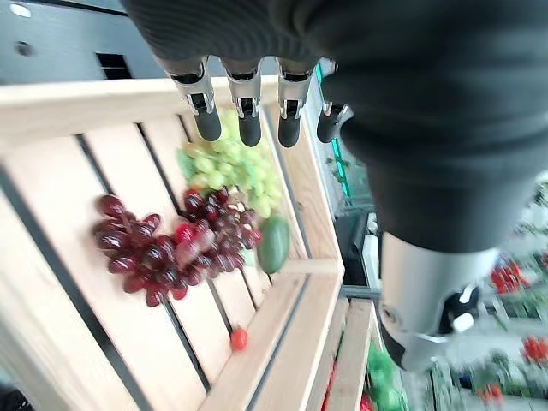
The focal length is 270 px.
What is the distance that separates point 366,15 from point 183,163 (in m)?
0.34

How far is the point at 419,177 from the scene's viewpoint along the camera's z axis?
0.06 m

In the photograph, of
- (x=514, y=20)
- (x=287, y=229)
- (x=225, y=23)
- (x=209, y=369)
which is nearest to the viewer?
(x=514, y=20)

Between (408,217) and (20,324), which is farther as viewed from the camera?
(20,324)

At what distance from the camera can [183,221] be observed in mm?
344

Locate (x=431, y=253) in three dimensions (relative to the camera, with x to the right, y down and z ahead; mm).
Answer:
(41, 9, 73)

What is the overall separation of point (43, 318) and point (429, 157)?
9.34 inches

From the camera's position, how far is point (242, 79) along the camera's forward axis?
13.4 cm

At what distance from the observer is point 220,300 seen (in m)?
0.41

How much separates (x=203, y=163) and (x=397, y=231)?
32.8 centimetres

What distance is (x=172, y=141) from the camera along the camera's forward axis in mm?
343

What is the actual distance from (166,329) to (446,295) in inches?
12.53

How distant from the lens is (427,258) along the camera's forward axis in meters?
0.07

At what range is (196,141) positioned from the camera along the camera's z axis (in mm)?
368

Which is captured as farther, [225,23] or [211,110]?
[211,110]

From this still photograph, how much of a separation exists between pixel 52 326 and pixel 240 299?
0.951 feet

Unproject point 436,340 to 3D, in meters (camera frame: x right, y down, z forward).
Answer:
(0.056, 0.043, 0.097)

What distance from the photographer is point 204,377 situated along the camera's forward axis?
0.37m

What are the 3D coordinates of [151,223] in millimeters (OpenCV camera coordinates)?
(-137, 2, 288)

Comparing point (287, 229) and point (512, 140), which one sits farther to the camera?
point (287, 229)

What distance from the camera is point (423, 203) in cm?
6.5

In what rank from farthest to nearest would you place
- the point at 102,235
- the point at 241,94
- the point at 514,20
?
the point at 102,235, the point at 241,94, the point at 514,20

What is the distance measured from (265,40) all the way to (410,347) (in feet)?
0.38
